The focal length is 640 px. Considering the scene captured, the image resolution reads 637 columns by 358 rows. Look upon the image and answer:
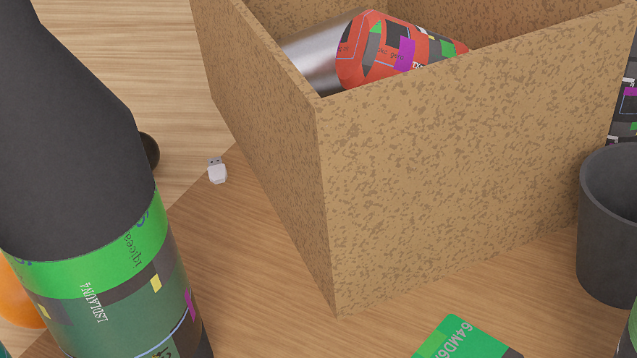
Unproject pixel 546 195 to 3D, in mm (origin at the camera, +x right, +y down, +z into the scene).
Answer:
(153, 11, 430)

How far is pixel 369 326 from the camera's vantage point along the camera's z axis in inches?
16.30

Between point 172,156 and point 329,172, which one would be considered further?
point 172,156

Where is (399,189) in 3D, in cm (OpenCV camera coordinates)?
(4.7, 0.6, 36.7)

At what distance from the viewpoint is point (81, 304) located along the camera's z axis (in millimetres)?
293

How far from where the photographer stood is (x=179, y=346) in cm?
34.6

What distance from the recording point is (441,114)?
0.345m

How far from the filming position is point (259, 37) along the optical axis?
366 millimetres

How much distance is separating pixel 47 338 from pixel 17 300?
1.73 inches

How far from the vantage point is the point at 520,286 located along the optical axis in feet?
1.403

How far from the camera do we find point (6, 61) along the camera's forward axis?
0.235 meters

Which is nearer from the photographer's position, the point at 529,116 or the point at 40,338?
the point at 529,116

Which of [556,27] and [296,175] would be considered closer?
[556,27]

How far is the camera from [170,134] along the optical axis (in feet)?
1.948

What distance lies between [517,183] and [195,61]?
0.408 metres

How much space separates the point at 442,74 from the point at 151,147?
289 mm

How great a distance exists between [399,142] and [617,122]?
236mm

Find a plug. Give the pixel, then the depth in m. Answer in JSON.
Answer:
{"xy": [216, 170], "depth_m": 0.537}
